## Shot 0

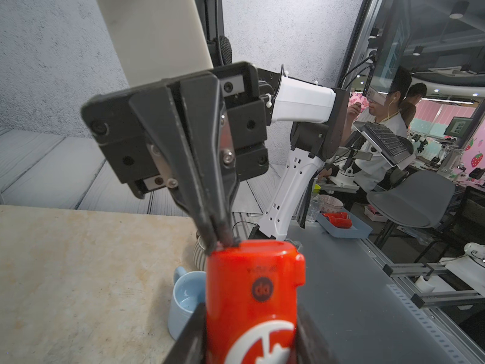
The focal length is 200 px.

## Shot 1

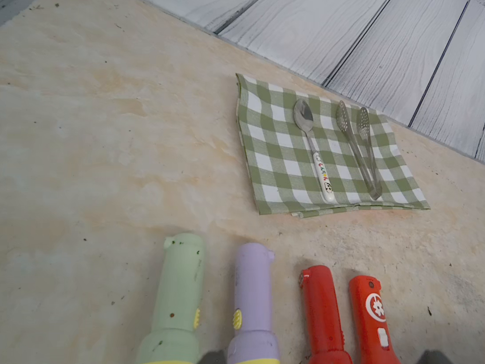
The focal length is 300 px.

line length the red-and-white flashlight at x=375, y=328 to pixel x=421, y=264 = 6.8 in.
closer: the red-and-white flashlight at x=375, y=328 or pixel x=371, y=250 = The red-and-white flashlight at x=375, y=328.
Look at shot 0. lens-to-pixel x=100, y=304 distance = 15.6 in.
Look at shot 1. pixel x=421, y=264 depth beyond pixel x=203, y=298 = 3.8 in.
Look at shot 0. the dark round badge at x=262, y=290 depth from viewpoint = 2.6 in.
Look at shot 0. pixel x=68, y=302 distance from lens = 15.3 in.
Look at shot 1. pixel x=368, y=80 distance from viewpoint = 22.3 in.
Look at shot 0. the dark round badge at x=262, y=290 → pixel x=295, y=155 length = 15.4 in.
